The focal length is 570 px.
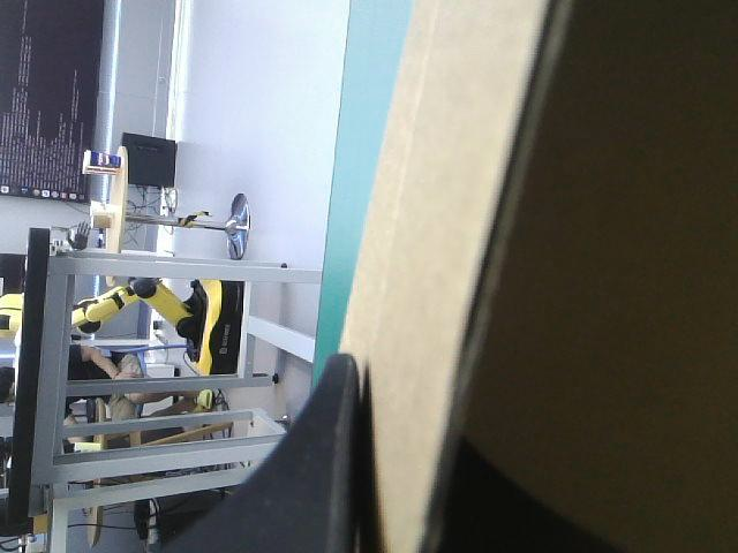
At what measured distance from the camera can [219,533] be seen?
0.062 m

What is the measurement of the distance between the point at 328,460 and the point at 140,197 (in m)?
4.170

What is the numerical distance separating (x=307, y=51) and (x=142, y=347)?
2.032 meters

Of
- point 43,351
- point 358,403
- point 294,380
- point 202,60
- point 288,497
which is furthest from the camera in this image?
point 202,60

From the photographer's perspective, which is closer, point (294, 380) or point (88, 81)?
point (294, 380)

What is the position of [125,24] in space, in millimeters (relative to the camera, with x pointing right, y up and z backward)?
(-1643, 1540, -3959)

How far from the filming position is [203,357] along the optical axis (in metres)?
2.508

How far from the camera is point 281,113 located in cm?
255.2

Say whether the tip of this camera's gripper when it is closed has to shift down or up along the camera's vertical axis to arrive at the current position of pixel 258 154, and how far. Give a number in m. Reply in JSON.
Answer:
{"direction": "up", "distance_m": 0.482}

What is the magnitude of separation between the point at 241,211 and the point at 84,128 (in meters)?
1.737

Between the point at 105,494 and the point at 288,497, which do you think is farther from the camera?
the point at 105,494

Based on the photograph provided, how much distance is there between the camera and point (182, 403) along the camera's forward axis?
2.885 m

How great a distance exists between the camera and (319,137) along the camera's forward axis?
224.6cm

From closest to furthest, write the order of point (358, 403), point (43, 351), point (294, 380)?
point (358, 403) < point (43, 351) < point (294, 380)

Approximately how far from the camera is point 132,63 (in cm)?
401.0

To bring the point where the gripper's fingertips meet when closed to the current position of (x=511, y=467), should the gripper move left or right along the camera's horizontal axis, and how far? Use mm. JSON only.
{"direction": "right", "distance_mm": 27}

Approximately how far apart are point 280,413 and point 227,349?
37.4cm

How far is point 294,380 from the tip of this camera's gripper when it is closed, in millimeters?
2284

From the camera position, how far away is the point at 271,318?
2.514 metres

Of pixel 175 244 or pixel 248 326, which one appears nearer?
pixel 248 326

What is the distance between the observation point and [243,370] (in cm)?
251.1

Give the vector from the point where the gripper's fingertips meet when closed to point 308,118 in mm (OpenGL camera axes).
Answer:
(-230, 565, -2215)

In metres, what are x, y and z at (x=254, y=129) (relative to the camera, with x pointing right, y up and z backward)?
(-0.542, 0.586, -2.817)

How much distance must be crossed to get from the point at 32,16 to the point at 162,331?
2190mm

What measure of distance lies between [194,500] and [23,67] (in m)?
2.938

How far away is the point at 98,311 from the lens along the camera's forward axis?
2382 millimetres

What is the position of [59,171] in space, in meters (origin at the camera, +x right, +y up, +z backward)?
(-2.049, 0.520, -3.872)
